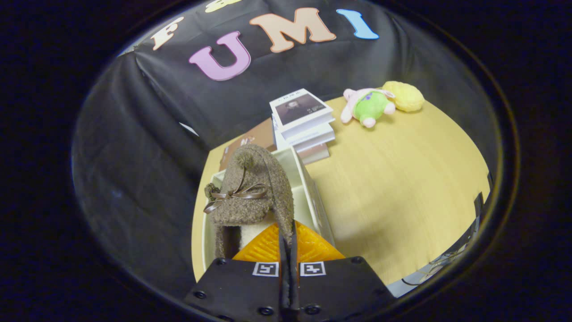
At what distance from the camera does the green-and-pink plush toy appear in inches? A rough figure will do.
Estimated at 15 inches.

